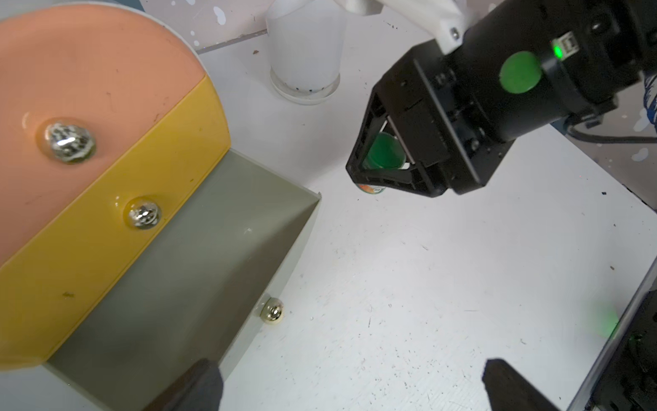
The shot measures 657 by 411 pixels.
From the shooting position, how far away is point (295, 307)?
0.332 m

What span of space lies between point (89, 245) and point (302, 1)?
41.4 centimetres

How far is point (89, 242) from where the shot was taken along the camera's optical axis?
20.3 centimetres

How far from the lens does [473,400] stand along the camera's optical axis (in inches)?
11.64

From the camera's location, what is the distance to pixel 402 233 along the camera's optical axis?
38.4 cm

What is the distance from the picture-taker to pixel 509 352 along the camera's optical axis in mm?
320

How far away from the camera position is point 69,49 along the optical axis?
6.21 inches

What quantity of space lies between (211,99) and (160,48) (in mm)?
60

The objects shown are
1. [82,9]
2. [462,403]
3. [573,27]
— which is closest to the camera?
[573,27]

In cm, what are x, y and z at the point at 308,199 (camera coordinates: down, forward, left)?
(-0.6, 30.0, 2.0)

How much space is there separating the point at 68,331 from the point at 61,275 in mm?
51

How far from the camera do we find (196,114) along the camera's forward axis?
24.8 centimetres

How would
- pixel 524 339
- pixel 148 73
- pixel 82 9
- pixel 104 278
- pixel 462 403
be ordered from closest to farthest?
1. pixel 82 9
2. pixel 148 73
3. pixel 104 278
4. pixel 462 403
5. pixel 524 339

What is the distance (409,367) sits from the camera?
30.8 centimetres

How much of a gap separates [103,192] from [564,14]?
10.11 inches

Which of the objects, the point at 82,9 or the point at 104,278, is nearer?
the point at 82,9

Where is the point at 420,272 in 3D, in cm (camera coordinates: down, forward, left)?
(8.2, 36.0, -12.1)

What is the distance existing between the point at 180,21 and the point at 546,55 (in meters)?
0.588

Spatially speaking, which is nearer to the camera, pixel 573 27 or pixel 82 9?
pixel 573 27

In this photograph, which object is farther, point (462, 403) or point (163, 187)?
point (462, 403)

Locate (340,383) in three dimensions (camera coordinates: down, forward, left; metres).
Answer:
(0.177, 0.299, -0.014)

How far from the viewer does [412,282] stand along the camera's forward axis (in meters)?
0.353

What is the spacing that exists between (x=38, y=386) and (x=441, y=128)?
1.332 feet
